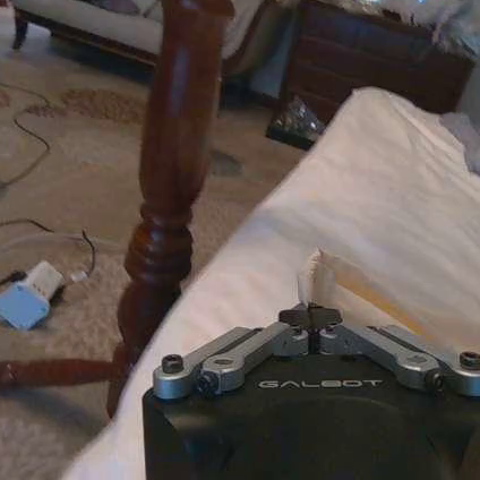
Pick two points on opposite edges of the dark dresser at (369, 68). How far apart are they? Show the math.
True size ~ 113.6 cm
Edges: (291, 52), (464, 88)
Size in the image = sqrt((464 - 291)**2 + (88 - 52)**2) = 177 px
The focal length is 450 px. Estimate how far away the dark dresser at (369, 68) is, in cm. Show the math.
Distance from the camera = focal length * true size / size in the image = 450 * 113.6 / 177 = 288.8 cm
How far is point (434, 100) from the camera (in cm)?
288.1
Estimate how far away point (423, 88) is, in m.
2.868
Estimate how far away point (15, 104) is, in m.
2.266
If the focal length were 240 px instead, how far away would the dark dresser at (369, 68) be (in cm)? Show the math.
Distance from the camera = focal length * true size / size in the image = 240 * 113.6 / 177 = 154.0 cm
